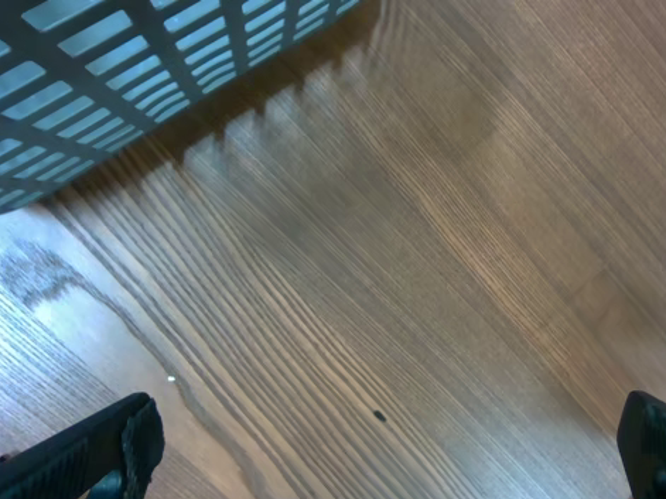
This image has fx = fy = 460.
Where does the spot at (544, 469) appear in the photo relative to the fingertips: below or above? In the photo, the spot at (544, 469) is below the fingertips.
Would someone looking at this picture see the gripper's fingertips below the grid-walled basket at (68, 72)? Yes.
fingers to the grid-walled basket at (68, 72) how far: Close to 18.5 cm.
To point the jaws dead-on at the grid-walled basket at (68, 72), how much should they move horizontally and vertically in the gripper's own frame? Move 12.7 cm left and 5.8 cm up.
